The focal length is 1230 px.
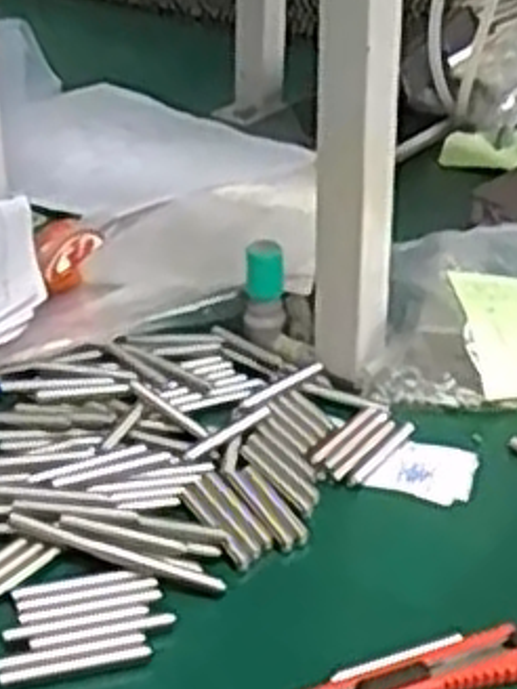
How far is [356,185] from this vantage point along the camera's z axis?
0.650 meters

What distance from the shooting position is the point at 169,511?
0.582m

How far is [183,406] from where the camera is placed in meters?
0.662

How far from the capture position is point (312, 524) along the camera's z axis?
22.76 inches

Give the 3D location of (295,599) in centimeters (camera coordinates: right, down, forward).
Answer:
(1.6, 11.0, 53.1)

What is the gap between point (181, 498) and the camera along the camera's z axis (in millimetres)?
592

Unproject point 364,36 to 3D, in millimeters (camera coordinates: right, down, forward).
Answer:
(52, -151, 600)

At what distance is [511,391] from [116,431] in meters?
0.215

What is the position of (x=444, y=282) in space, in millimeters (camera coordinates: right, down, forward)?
(109, -36, 711)

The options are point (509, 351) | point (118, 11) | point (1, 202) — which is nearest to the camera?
point (509, 351)

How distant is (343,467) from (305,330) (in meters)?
0.124

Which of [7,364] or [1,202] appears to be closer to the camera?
[7,364]

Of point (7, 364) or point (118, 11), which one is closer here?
point (7, 364)

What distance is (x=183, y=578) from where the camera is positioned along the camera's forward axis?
540 millimetres

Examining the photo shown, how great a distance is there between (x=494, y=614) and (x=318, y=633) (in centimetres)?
7.7

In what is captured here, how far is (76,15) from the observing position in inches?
59.69

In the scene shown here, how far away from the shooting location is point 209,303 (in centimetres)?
73.7

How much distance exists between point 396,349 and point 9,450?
22.4 centimetres

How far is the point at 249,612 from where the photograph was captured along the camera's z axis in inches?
20.69

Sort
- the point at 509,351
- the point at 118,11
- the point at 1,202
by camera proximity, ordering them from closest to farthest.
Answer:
the point at 509,351 < the point at 1,202 < the point at 118,11

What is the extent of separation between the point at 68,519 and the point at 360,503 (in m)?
0.139

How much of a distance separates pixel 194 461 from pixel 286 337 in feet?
0.391
